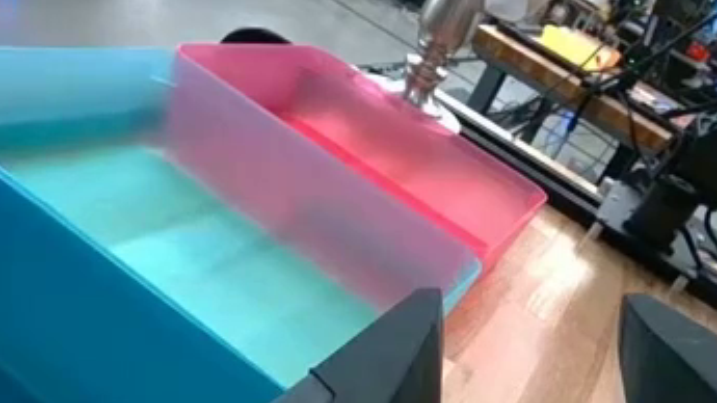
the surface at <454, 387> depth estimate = 39 cm
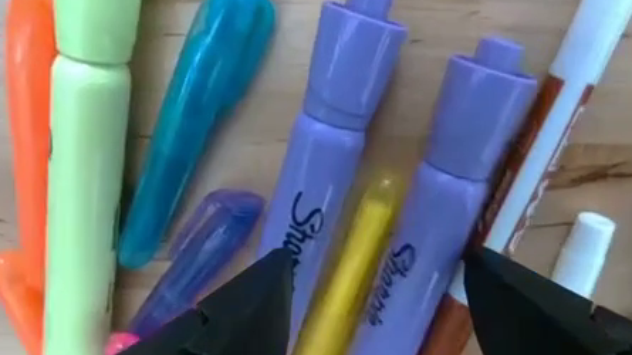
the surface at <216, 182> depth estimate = 13 cm
